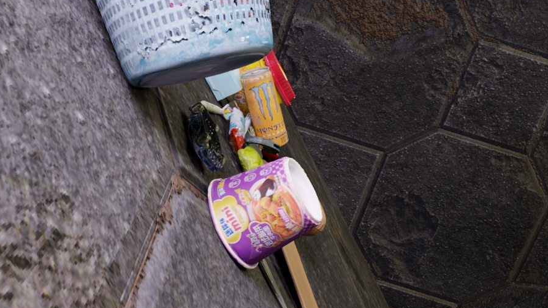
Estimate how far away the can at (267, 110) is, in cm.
103.3
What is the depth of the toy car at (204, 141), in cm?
69.6
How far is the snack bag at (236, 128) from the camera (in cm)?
95.0
